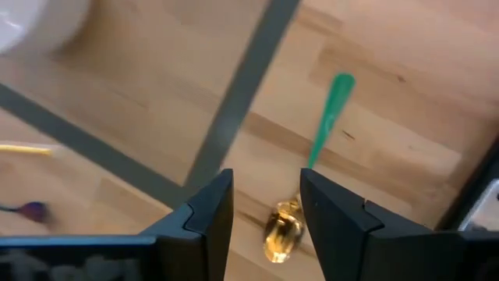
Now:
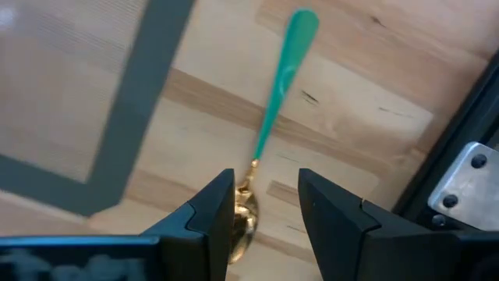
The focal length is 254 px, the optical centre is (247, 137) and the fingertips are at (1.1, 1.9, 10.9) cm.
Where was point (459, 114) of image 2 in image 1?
[488, 154]
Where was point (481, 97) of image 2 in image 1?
out of view
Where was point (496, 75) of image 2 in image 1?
out of view
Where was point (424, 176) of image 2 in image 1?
[456, 209]
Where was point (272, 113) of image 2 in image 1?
[318, 145]
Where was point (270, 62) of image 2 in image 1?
[319, 108]
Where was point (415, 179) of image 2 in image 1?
[449, 213]
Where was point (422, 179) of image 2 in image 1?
[455, 212]
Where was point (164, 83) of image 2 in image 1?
[242, 121]
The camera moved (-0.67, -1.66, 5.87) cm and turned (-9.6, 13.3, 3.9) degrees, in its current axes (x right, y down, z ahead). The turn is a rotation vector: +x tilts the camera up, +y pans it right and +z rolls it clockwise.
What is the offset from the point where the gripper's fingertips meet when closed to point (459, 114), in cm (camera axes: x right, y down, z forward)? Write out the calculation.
Match in image 1: (488, 154)
Lens distortion: small
With the camera's turn undone = (488, 154) rotated by (9.6, -13.3, -3.9) degrees = (395, 100)
Disparity in x = 395 − 459 = -64 px
Pixels from centre = 395 − 247 = 148 px
Depth = (focal length × move right − pixels from centre × move ahead) / disparity = (254 × (-0.67) − 148 × 5.87) / (-64) = (-170.18 − 868.76) / (-64) = -1038.94 / (-64) = 16.2 cm
Right of the camera ≈ 13.7 cm
Down from the camera ≈ -1.5 cm
Offset = (right, down, depth) − fingertips = (13.7, -1.5, 16.2) − (1.1, 1.9, 10.9) = (12.6, -3.4, 5.3) cm
Between the fingers? no
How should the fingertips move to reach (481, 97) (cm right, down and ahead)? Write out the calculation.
Match in image 1: out of view, so can't triangulate
Estimated depth ≈ 15.1 cm
Right of the camera ≈ 14.1 cm
Down from the camera ≈ -2.4 cm
Offset = (right, down, depth) − fingertips = (14.1, -2.4, 15.1) − (1.1, 1.9, 10.9) = (13.0, -4.3, 4.2) cm
Between the fingers? no
